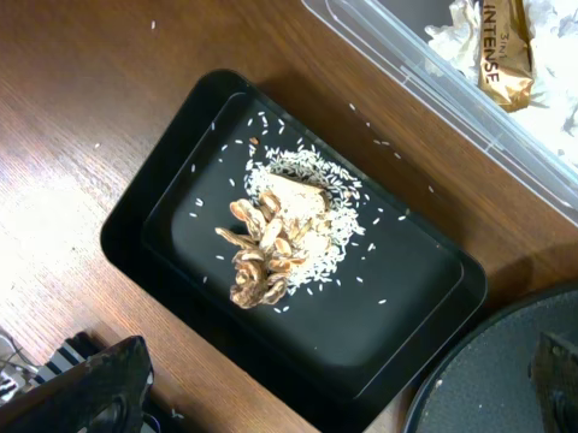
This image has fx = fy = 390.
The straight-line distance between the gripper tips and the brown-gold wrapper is 26 cm.
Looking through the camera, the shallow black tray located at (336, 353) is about 35 cm away.
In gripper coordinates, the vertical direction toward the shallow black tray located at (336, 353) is down.
